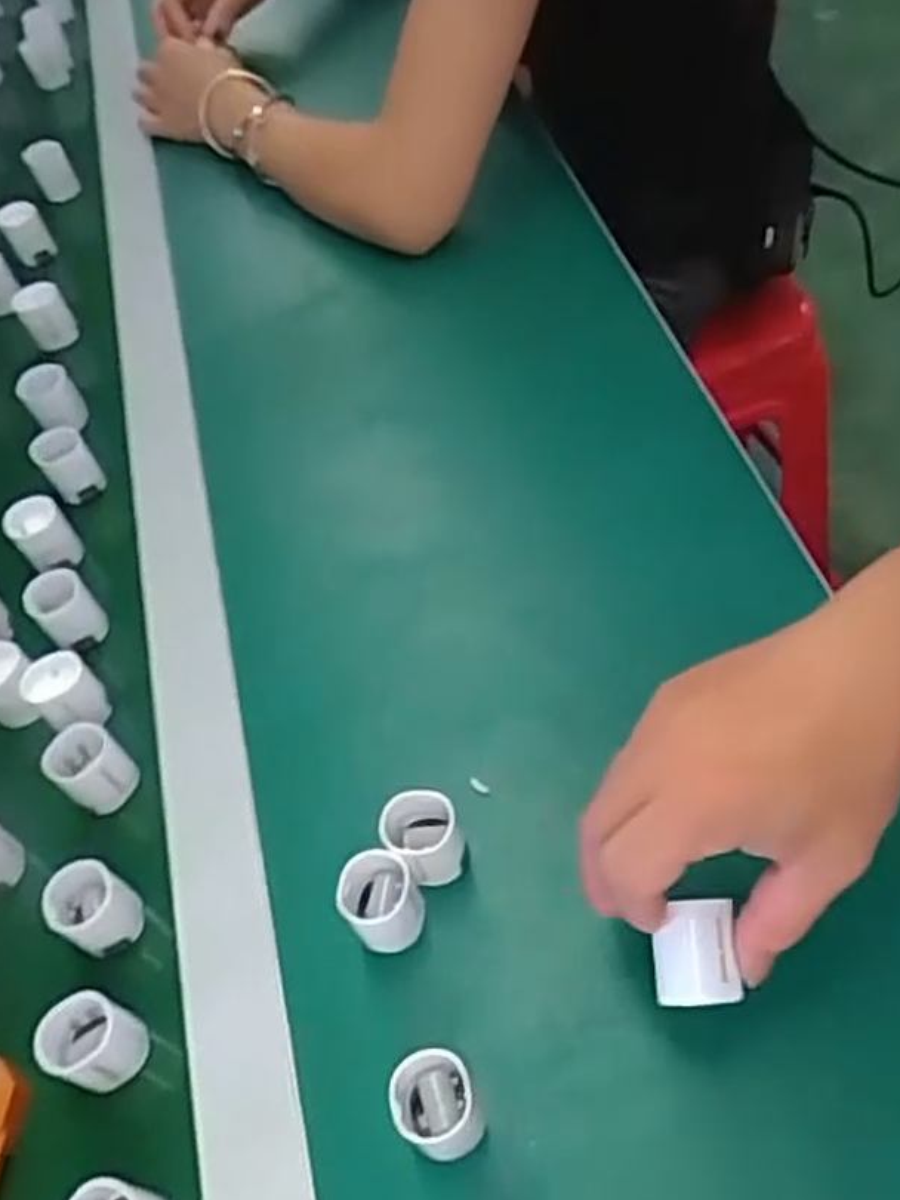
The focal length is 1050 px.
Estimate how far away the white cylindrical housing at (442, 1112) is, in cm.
38.4
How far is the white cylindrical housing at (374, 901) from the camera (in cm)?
43.0
